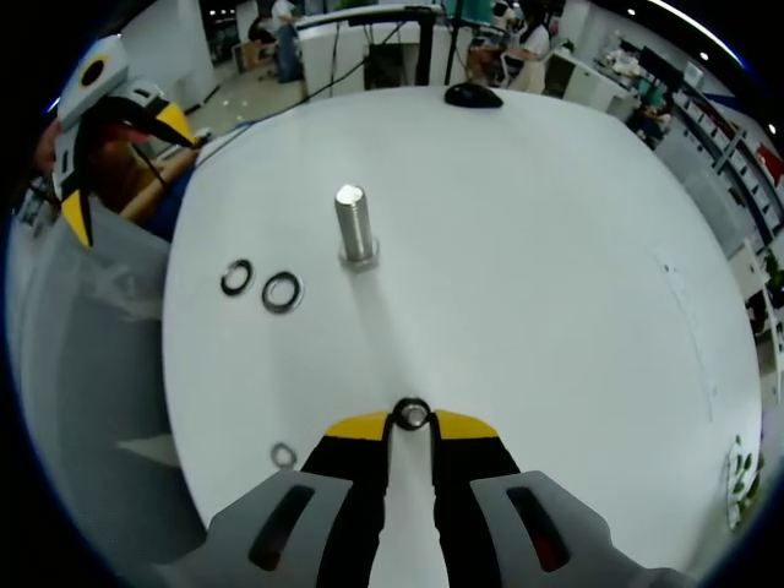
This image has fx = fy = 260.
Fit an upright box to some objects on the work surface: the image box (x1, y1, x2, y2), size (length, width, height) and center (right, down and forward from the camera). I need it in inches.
1. silver metal bolt: [336, 185, 379, 271], [1.1, 0.8, 2.6], [-1.0, -1.6, 6.8] in

